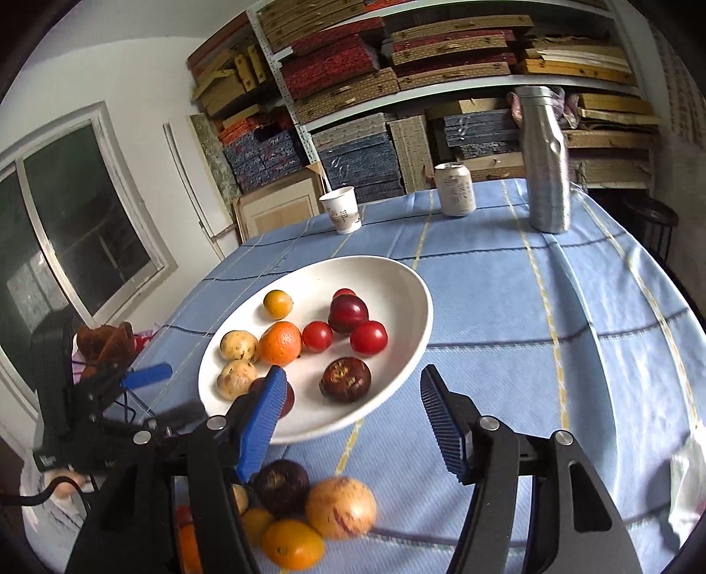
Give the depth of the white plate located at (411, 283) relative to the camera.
Approximately 0.275 meters.
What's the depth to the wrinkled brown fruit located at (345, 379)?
Approximately 0.202 meters.
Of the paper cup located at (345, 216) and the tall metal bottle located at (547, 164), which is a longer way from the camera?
The paper cup.
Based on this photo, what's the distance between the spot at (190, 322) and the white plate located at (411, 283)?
Approximately 0.425 meters.
